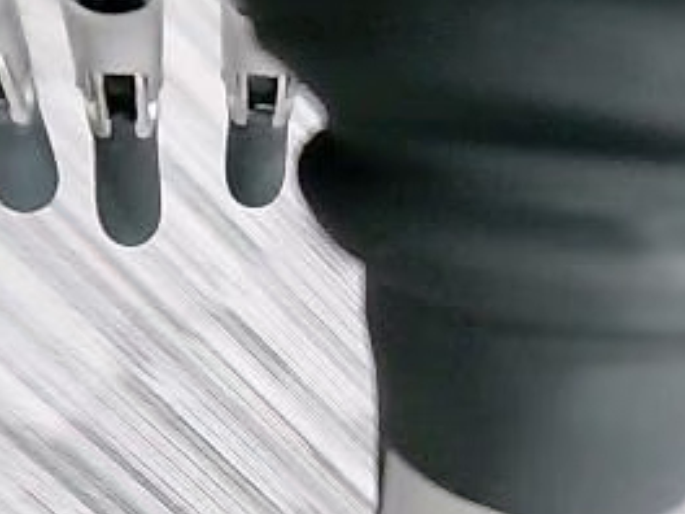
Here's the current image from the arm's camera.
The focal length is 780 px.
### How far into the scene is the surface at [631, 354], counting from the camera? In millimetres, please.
56 mm.

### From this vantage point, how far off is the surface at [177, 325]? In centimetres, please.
59.3 cm.

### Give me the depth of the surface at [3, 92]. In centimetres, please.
14.1 cm.

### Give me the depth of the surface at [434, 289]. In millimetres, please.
56 mm.

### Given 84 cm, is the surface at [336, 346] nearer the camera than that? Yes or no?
Yes.

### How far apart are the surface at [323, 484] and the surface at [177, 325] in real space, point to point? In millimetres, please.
175 mm.

